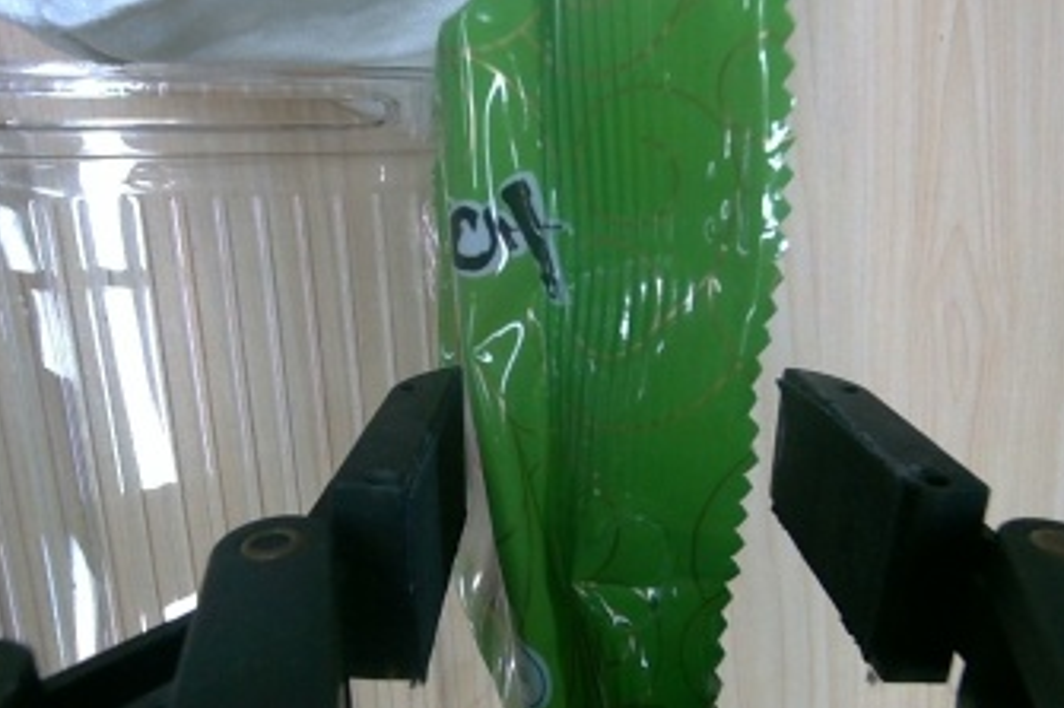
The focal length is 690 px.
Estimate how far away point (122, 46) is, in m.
0.10
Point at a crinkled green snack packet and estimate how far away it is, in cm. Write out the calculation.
Position in the image: (614, 100)
Edges: (468, 377), (754, 377)
Apparent size = 754 - 468 = 286 px
Actual size ≈ 3.0 cm
Depth = focal length × actual size / apparent size = 690 × 3.0 / 286 = 7.2 cm
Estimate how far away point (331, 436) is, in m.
0.20
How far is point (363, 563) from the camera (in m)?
0.07
